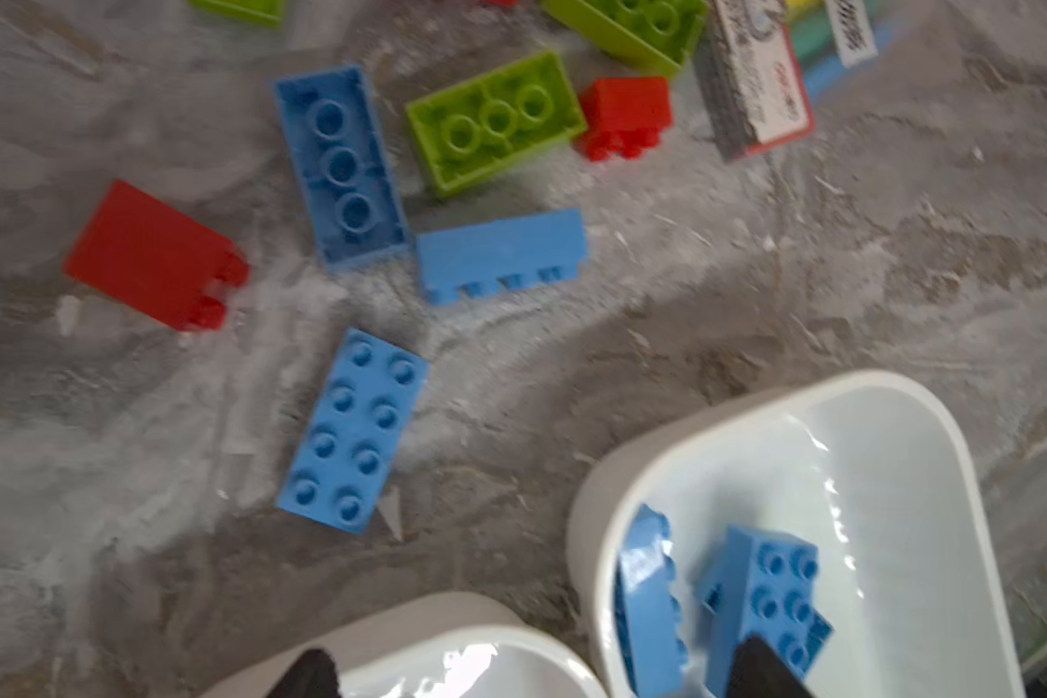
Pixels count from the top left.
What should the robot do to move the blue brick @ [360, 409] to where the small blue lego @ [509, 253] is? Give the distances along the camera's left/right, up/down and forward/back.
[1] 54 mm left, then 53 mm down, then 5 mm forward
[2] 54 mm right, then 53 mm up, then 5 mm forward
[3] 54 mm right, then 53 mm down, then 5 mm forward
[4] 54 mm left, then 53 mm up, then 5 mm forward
[2]
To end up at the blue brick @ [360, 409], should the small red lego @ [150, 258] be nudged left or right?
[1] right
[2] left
[1]
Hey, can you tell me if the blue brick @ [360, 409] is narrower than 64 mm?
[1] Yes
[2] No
[1]
